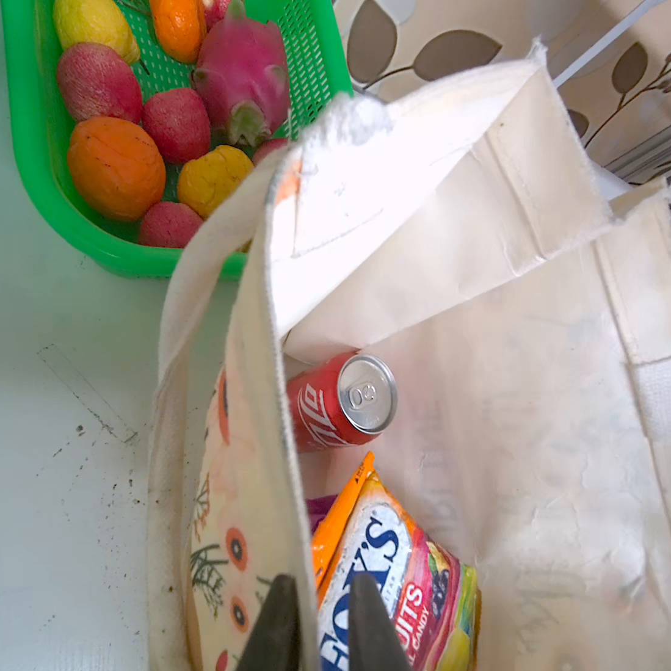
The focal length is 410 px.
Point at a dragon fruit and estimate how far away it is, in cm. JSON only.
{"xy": [241, 69], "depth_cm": 33.6}
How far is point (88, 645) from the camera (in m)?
0.265
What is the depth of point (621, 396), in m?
0.205
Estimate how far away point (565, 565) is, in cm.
23.8
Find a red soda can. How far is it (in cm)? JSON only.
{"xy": [336, 406], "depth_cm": 27.5}
